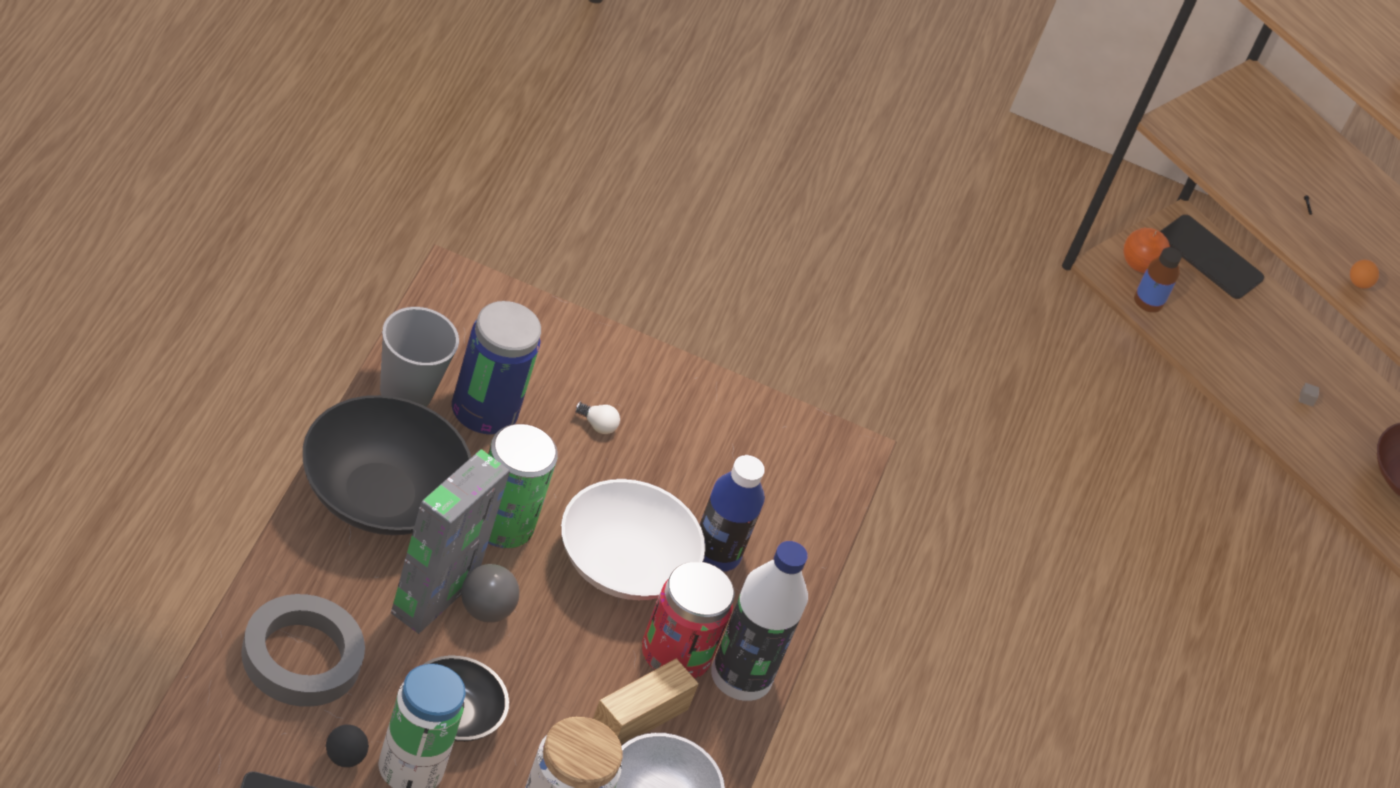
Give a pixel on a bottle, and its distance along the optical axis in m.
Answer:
(762,625), 3.188 m

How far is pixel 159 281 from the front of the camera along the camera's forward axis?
178.29 inches

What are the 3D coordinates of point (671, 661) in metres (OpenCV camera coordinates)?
(-0.027, 0.258, 3.229)

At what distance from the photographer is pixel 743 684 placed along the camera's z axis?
3257 mm

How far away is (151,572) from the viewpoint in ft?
13.813

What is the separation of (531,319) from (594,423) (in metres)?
0.151

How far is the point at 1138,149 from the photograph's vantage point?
201.74 inches

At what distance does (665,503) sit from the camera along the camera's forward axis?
11.062 ft

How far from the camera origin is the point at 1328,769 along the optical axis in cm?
445.3

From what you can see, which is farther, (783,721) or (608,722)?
(783,721)

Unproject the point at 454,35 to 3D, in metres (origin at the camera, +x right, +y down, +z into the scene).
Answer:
(-0.365, -0.533, 4.980)

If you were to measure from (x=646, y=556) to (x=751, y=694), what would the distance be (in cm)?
19.0

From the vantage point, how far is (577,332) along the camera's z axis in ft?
11.621

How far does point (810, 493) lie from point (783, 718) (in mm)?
881

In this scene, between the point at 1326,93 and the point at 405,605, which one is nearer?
the point at 405,605

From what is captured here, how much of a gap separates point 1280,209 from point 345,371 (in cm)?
132.2

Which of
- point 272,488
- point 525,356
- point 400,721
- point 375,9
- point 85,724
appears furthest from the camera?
point 375,9

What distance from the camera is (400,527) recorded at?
3252mm
